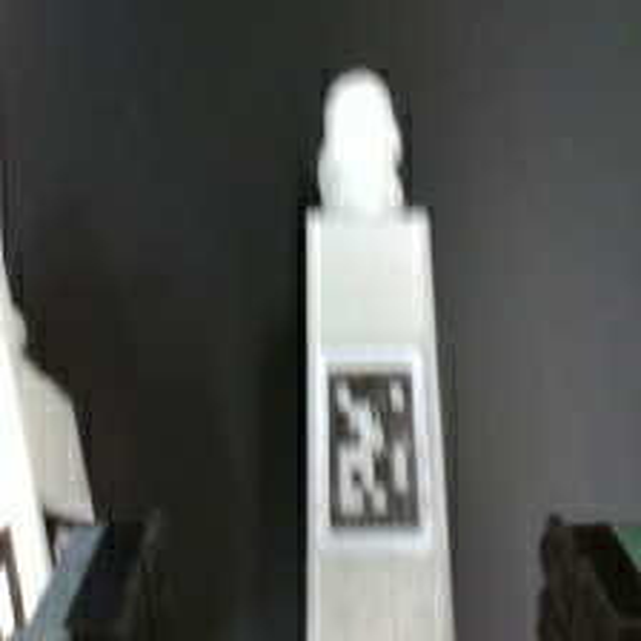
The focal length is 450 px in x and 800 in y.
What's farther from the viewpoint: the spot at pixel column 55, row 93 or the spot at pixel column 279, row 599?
The spot at pixel column 55, row 93.
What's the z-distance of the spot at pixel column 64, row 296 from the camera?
Roughly 0.139 meters.
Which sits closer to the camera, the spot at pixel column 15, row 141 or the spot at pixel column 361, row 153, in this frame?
The spot at pixel column 361, row 153.
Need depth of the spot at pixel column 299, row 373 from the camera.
Roughly 0.134 meters.
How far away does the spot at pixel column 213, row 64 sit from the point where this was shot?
Roughly 0.156 meters.
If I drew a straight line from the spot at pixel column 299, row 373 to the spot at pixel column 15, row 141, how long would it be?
Roughly 0.105 meters.
